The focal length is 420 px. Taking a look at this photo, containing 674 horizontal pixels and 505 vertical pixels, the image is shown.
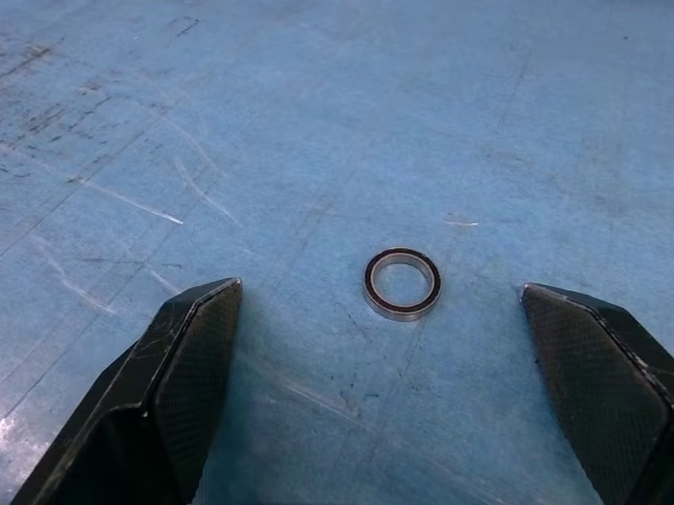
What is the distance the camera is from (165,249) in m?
0.12

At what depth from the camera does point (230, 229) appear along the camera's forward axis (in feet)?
0.40

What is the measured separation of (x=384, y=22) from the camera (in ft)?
0.65

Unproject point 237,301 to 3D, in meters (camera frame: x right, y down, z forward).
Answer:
(-0.023, 0.011, 0.102)

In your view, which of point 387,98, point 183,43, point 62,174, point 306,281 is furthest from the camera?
point 183,43

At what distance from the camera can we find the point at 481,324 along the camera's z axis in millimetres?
104

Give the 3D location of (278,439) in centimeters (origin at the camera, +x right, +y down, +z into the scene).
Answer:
(-1.1, 3.9, 8.9)

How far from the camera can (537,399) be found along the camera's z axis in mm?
93

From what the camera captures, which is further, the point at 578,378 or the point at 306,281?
the point at 306,281

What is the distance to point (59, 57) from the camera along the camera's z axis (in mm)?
184

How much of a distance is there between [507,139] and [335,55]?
0.08m

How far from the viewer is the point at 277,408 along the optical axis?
93 mm

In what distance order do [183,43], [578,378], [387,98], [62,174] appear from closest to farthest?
[578,378] < [62,174] < [387,98] < [183,43]

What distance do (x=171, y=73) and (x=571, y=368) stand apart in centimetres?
17.8

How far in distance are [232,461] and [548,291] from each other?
76 millimetres

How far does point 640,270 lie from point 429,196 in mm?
62

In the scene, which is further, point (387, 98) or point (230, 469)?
point (387, 98)

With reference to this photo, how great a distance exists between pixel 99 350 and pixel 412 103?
133mm

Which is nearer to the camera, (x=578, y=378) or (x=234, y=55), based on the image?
(x=578, y=378)

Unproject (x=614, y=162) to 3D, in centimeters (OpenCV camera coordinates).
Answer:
(9.6, -3.1, 14.0)

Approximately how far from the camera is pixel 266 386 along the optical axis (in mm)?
95

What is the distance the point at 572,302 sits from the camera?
82 mm

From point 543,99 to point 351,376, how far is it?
135 mm
